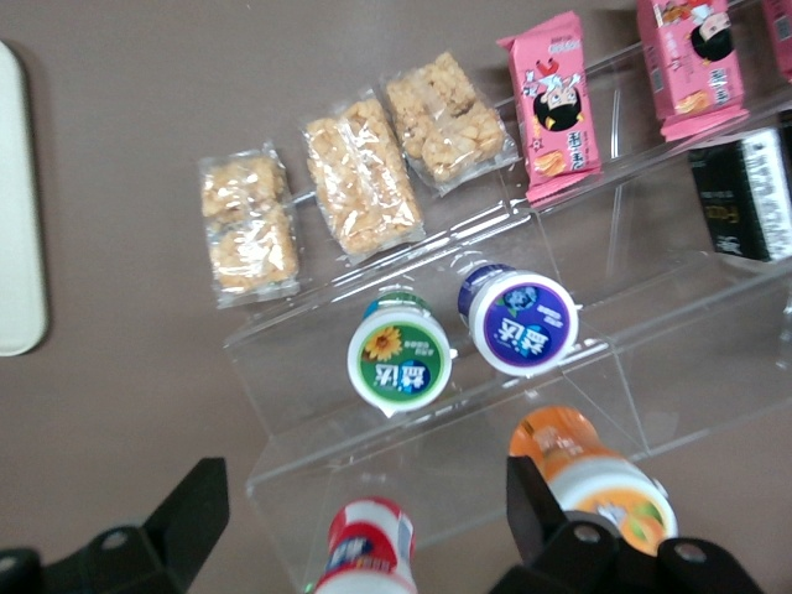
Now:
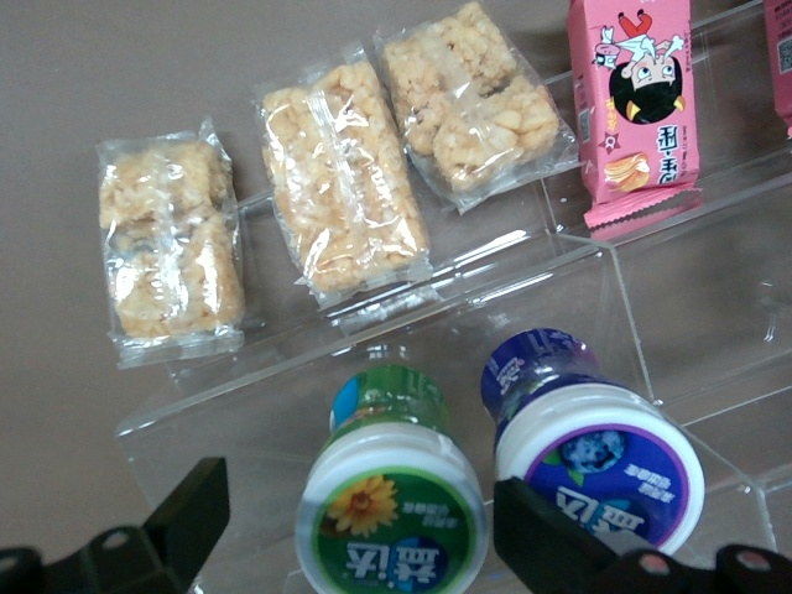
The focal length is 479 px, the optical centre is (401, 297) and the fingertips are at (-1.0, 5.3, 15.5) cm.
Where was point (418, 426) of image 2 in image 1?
[413, 307]
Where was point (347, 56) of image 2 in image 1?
[361, 94]
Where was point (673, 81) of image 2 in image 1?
[575, 102]
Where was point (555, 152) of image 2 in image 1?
[502, 152]
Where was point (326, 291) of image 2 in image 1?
[355, 253]
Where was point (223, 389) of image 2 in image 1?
[292, 313]
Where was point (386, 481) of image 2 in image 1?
[395, 329]
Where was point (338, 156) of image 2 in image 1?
[359, 162]
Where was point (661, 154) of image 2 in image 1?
[571, 150]
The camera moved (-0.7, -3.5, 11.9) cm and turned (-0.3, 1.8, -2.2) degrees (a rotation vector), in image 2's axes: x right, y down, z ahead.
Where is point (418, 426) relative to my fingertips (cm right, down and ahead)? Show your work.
Same point in image 1: (413, 307)
Lens distortion: small
Corrected for the turn = (413, 307) rotated by (0.3, -1.8, 2.2) degrees = (398, 305)
Shift in y = 305 - 426 = -121 px
Pixels from centre = 305 - 297 = 8 px
Depth = (focal length · move down - pixels from centre · move ahead) / shift = (479 · (-3.5) - 8 · 11.9) / (-121) = (-1676.5 - 95.2) / (-121) = -1771.7 / (-121) = 14.6 cm
Right of the camera = (x - centre x) · depth / focal length = (418 - 401) · 14.6 / 479 = 0.5 cm
Down from the camera = (y - centre y) · depth / focal length = (426 - 297) · 14.6 / 479 = 3.9 cm
From the fingertips = (right, down, depth) - fingertips = (0.5, 3.9, 14.6) - (-1.0, 5.3, 15.5) = (1.5, -1.4, -0.9) cm
Would the fingertips close on that exact spot? maybe
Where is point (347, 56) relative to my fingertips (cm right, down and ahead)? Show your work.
Same point in image 1: (361, 94)
Lens distortion: small
Corrected for the turn = (361, 94) rotated by (0.3, -1.8, 2.2) degrees = (354, 89)
Shift in y = 89 - 56 = 33 px
Pixels from centre = 89 - 297 = -208 px
Depth = (focal length · move down - pixels from centre · move ahead) / shift = (479 · (-3.5) - (-208) · 11.9) / 33 = (-1676.5 - (-2475.2)) / 33 = 798.7 / 33 = 24.2 cm
Right of the camera = (x - centre x) · depth / focal length = (347 - 401) · 24.2 / 479 = -2.7 cm
Down from the camera = (y - centre y) · depth / focal length = (56 - 297) · 24.2 / 479 = -12.2 cm
From the fingertips = (right, down, depth) - fingertips = (-2.7, -12.2, 24.2) - (-1.0, 5.3, 15.5) = (-1.7, -17.5, 8.7) cm
Would the fingertips close on that exact spot? no
